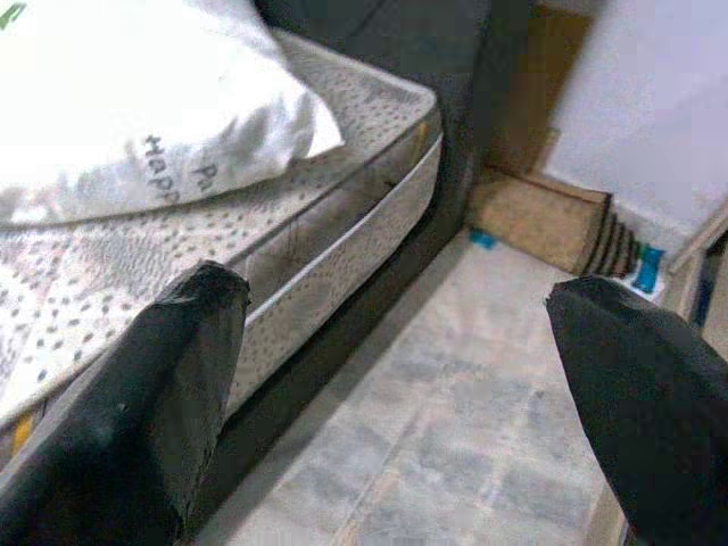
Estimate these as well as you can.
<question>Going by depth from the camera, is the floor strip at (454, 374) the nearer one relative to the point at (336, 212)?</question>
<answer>No</answer>
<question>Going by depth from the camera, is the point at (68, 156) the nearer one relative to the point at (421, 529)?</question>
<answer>Yes</answer>
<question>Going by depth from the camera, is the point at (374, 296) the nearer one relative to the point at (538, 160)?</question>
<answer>Yes</answer>
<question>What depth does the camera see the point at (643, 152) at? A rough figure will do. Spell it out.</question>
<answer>Ninety-eight centimetres</answer>
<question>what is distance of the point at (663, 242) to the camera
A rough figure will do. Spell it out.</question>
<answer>One hundred five centimetres</answer>
